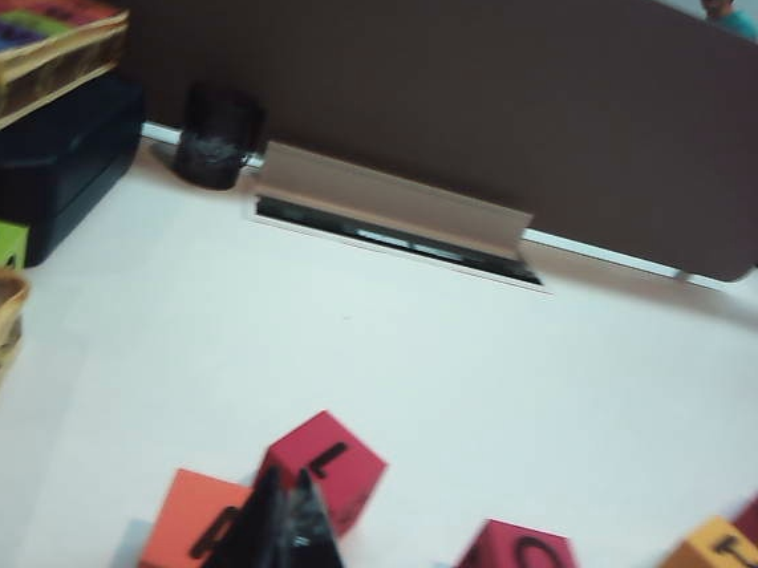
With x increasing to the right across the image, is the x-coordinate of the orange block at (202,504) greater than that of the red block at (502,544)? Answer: No
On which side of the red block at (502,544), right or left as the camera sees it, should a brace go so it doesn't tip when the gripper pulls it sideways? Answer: Left
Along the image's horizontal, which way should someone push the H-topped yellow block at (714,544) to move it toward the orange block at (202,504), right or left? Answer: Left
